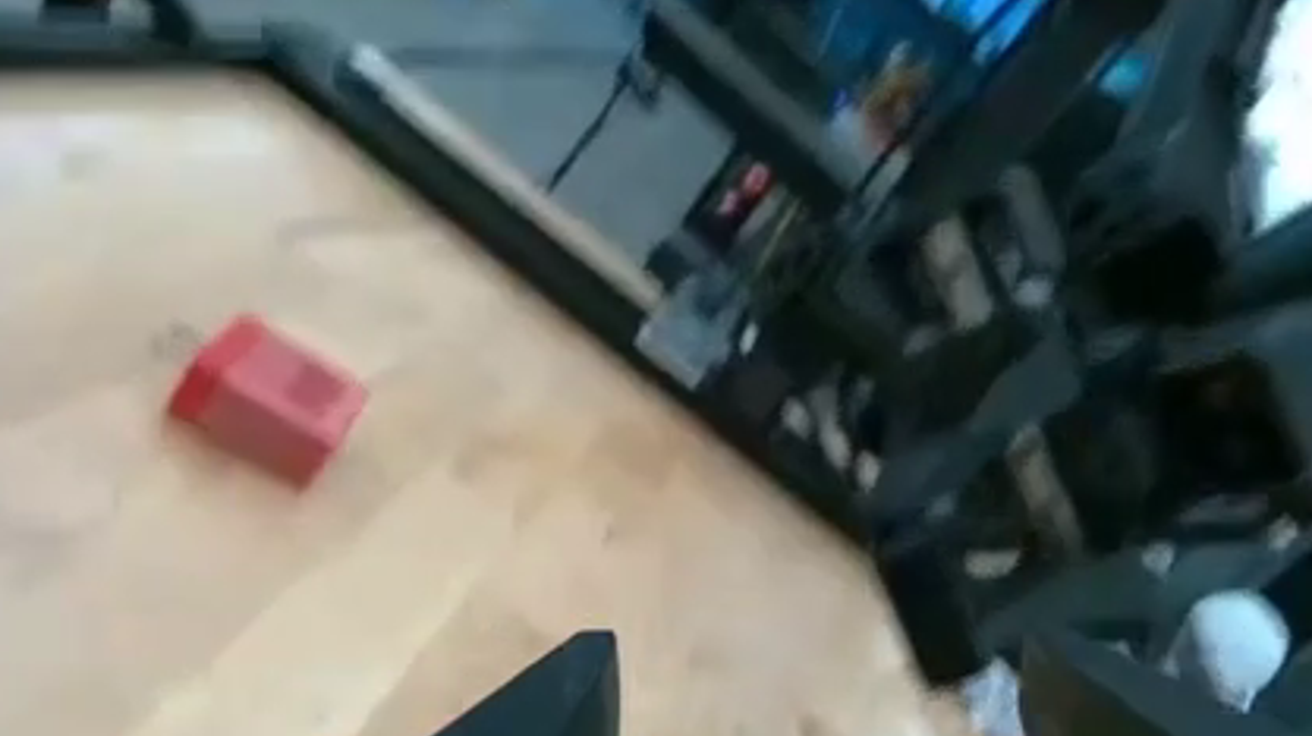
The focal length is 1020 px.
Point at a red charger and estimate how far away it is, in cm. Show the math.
Location: (262, 394)
Opposite edges: (195, 355), (342, 446)
Span in pixels = √((342 − 195)² + (446 − 355)²) = 173 px
Physical span ≈ 5.7 cm
Depth = focal length × physical span / span in pixels = 1020 × 5.7 / 173 = 33.6 cm
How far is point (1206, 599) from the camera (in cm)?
62.6
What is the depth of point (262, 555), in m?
0.336
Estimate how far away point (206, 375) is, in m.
0.348
